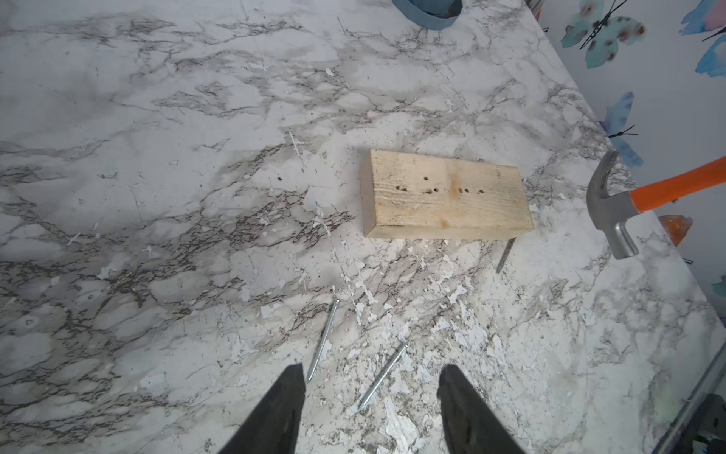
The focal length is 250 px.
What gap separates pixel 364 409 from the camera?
227 mm

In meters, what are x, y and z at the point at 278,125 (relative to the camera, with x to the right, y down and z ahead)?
(-0.097, -0.108, 0.280)

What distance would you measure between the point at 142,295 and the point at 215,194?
0.314ft

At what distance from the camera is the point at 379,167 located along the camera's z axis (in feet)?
0.846

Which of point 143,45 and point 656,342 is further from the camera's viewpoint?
point 656,342

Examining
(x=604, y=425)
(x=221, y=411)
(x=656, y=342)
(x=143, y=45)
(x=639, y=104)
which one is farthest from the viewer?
(x=639, y=104)

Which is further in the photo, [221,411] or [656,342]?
[656,342]

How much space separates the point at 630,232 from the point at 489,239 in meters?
0.296

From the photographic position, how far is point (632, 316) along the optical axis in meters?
0.365

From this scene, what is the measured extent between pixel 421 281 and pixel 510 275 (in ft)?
0.410

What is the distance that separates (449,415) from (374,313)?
0.172 metres

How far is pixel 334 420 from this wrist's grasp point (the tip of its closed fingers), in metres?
0.161

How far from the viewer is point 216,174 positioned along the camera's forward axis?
246 mm

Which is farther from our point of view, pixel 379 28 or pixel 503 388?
pixel 379 28

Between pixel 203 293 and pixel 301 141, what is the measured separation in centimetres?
17.0

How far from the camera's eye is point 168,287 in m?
0.209

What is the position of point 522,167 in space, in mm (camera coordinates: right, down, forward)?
(233, -90, 383)

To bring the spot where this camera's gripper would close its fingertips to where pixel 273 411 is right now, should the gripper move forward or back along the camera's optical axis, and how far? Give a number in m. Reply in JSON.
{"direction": "back", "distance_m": 0.025}

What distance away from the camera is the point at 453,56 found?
0.409 meters

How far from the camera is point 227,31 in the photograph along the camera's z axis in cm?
29.5

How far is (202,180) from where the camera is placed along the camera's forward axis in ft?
0.788

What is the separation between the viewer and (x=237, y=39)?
29.6cm

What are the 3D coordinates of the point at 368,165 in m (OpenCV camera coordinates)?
(0.002, -0.062, 0.261)

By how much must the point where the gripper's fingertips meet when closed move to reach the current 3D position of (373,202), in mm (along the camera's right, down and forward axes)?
(6, -76, 152)

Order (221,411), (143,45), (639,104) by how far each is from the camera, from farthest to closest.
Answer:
1. (639,104)
2. (143,45)
3. (221,411)

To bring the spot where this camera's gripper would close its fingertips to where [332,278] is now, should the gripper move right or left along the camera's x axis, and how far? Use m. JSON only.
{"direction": "left", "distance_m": 0.033}

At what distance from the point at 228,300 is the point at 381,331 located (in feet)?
0.463
